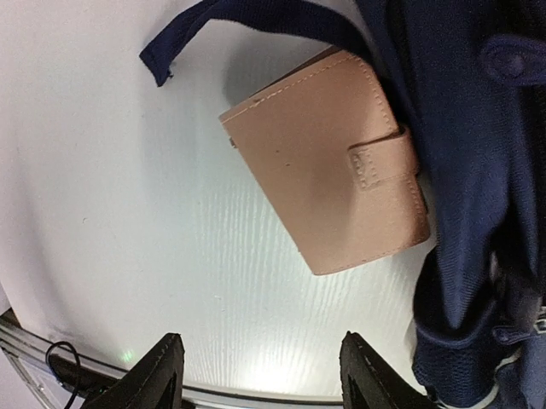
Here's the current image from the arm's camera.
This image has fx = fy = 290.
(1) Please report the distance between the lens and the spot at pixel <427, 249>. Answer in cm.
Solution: 17.0 centimetres
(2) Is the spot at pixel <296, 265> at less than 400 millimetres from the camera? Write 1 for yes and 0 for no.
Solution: 1
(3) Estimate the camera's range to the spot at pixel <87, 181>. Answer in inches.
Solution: 7.0 inches
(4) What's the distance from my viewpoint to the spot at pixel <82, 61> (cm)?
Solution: 15.0 centimetres
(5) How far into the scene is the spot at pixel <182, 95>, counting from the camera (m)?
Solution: 0.153 metres
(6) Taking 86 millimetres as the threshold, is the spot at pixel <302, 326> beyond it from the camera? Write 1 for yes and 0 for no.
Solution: 1
